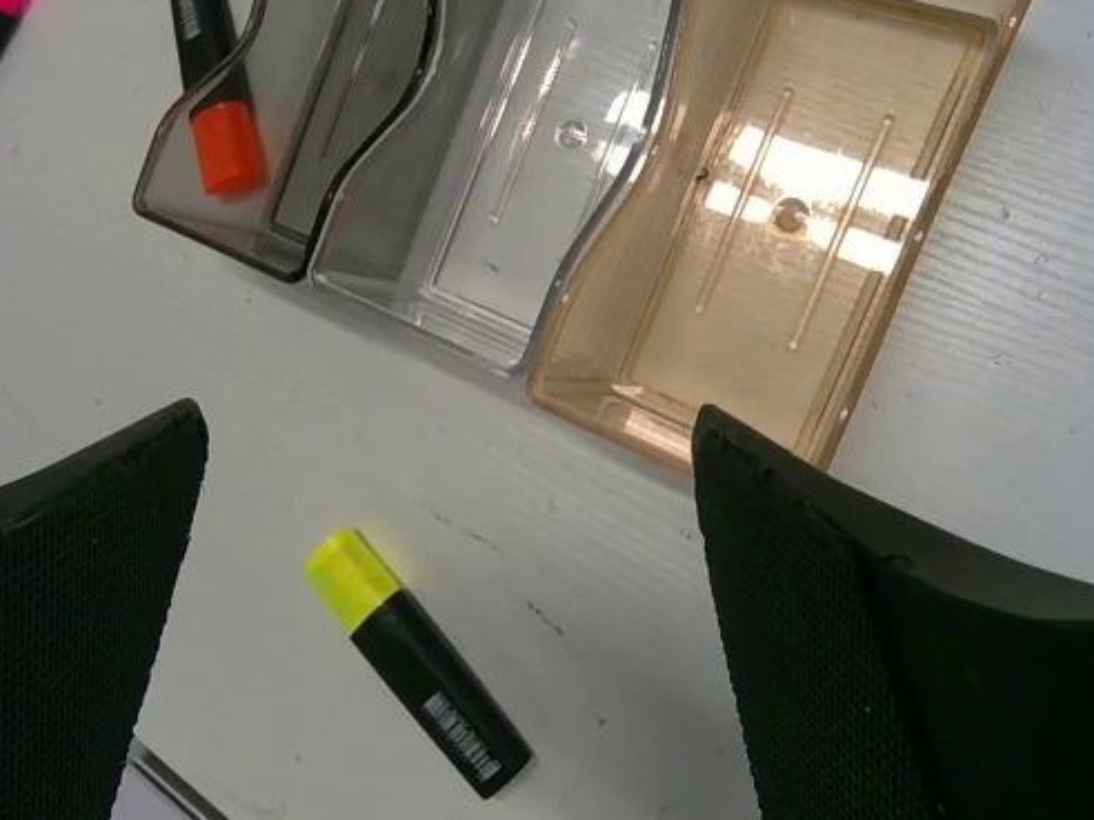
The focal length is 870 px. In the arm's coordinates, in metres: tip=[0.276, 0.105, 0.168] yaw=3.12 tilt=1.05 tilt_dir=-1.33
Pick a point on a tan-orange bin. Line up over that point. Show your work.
Tan-orange bin: pixel (817, 170)
Where the gripper would land: (600, 423)
Gap right in the picture ≈ 0.054 m
Gap up in the picture ≈ 0.081 m
Picture right, in the arm's axes = (cos(yaw), sin(yaw)) = (cos(3.12), sin(3.12)) = (-1.000, 0.022)
Picture up, in the arm's axes = (-sin(yaw), cos(yaw)) = (-0.022, -1.000)
Move = gap right × picture right + gap up × picture up = 0.054 × (-1.000, 0.022) + 0.081 × (-0.022, -1.000) = (-0.056, -0.080) m
New position = tip + move = (0.276, 0.105) + (-0.056, -0.080) = (0.220, 0.025) m
Distance to move = √((-0.056)² + (-0.080)²) = 0.098 m
Lined up before the move (within 0.02 m)? 0.098 ≥ 0.02, so no
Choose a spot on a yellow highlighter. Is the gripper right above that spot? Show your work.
Yellow highlighter: pixel (419, 663)
Where the gripper would land: (600, 423)
Gap right in the picture ≈ -0.082 m
Gap up in the picture ≈ -0.086 m
Picture right, in the arm's axes = (cos(yaw), sin(yaw)) = (cos(3.12), sin(3.12)) = (-1.000, 0.022)
Picture up, in the arm's axes = (-sin(yaw), cos(yaw)) = (-0.022, -1.000)
Move = gap right × picture right + gap up × picture up = -0.082 × (-1.000, 0.022) + (-0.086) × (-0.022, -1.000) = (0.084, 0.084) m
New position = tip + move = (0.276, 0.105) + (0.084, 0.084) = (0.360, 0.189) m
Distance to move = √(0.084² + 0.084²) = 0.119 m
Lined up (within 0.02 m)? 0.119 ≥ 0.02, so no
